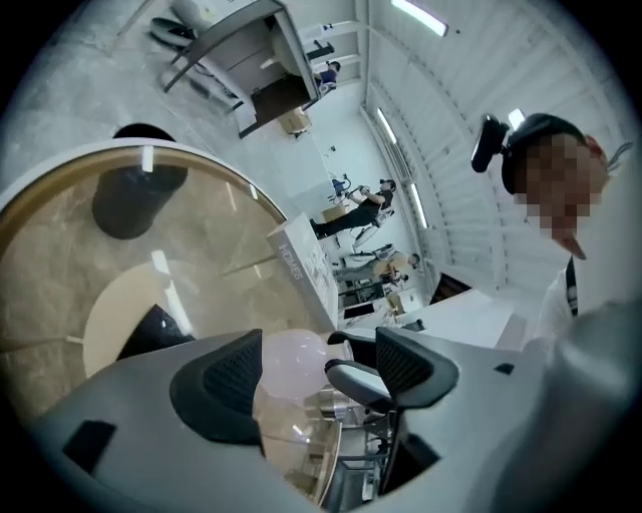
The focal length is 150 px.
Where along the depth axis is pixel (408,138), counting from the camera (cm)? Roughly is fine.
Around 305 cm
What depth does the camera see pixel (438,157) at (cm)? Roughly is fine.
Around 252 cm
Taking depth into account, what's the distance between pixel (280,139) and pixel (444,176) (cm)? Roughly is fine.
Around 354 cm
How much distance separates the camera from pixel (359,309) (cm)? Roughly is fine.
Around 215 cm
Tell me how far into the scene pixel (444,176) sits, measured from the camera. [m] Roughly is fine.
Around 2.63 m
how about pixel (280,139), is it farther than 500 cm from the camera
No
